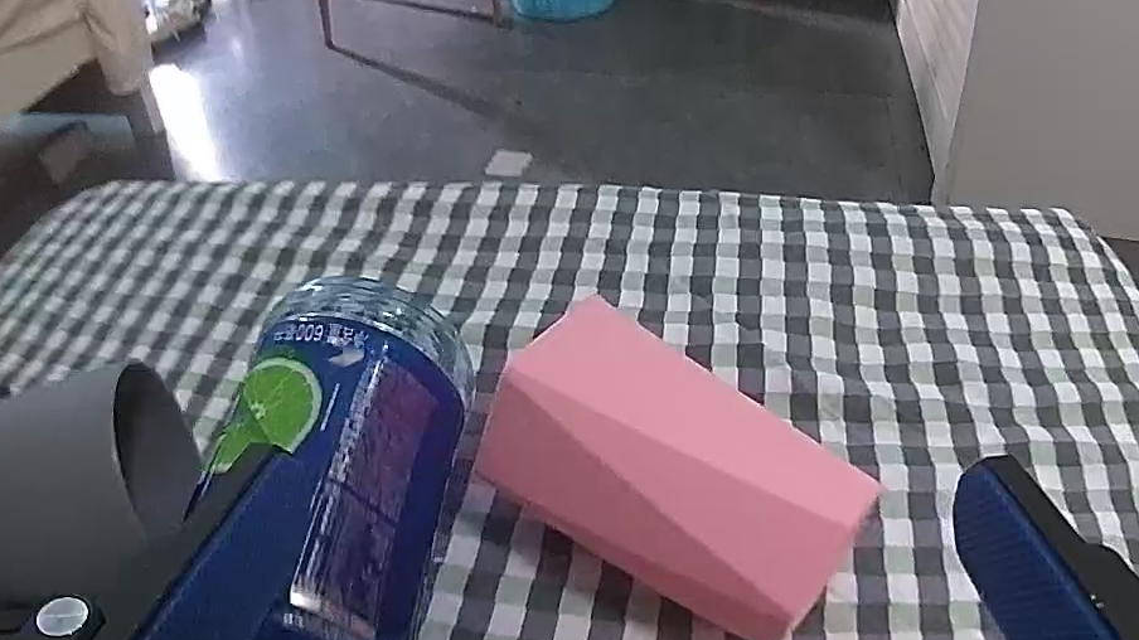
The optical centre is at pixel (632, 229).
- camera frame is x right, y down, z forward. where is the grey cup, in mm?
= (-173, 75, 156)
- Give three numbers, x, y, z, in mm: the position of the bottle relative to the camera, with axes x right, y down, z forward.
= (-72, 39, 191)
